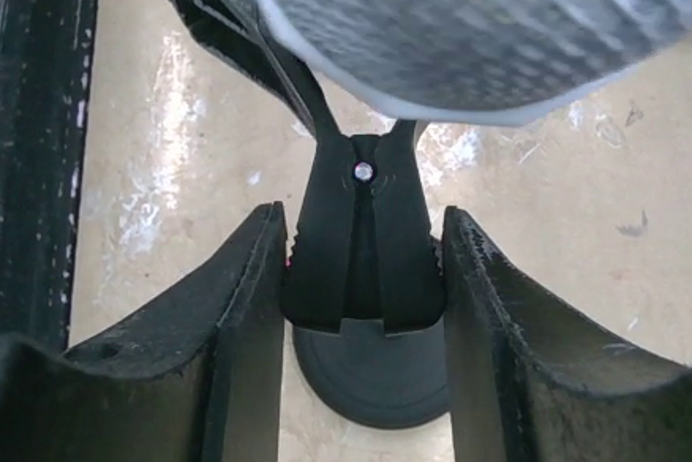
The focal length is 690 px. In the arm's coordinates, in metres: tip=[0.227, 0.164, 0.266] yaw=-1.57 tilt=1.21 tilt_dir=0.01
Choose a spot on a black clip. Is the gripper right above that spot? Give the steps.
Black clip: at (362, 266)
Spot straight below the gripper: (364, 262)
Gap right in the picture ≈ 0.001 m
Gap up in the picture ≈ -0.005 m
Picture right, in the arm's axes = (cos(yaw), sin(yaw)) = (cos(-1.57), sin(-1.57)) = (0.001, -1.000)
Picture up, in the arm's axes = (-sin(yaw), cos(yaw)) = (1.000, 0.001)
Move = gap right * picture right + gap up * picture up = 0.001 * (0.001, -1.000) + (-0.005) * (1.000, 0.001) = (-0.005, -0.001) m
New position = tip + move = (0.227, 0.164) + (-0.005, -0.001) = (0.222, 0.163) m
Length of the move = sqrt((-0.005)^2 + (-0.001)^2) = 0.005 m
Lined up (within 0.02 m)? 0.005 < 0.02, so yes
